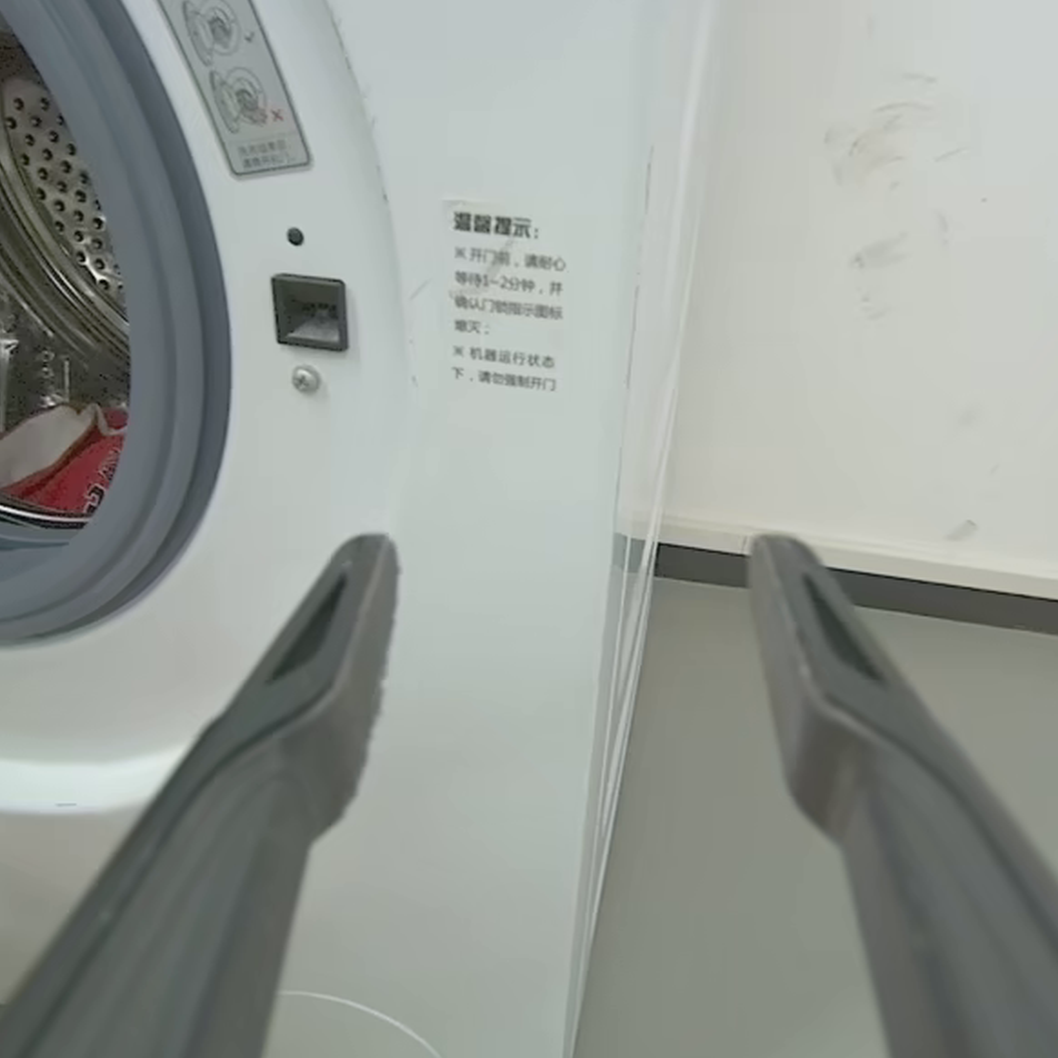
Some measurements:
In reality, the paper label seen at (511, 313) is 32 mm wide.
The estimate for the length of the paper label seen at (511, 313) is 50 mm.
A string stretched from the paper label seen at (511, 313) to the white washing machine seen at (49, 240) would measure 575 mm.
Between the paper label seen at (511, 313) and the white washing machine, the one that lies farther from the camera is the white washing machine.
